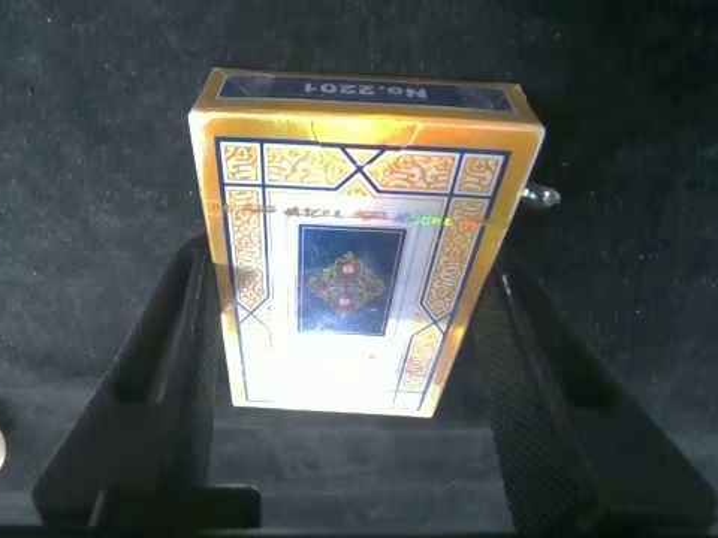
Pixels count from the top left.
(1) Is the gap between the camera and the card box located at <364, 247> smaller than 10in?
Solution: Yep
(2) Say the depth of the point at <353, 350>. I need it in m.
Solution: 0.138m
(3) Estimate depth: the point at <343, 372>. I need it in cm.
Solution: 14.5cm
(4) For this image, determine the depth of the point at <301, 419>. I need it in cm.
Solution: 18.4cm
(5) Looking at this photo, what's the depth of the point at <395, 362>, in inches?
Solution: 5.6in
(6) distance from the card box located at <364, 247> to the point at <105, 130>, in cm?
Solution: 6.2cm
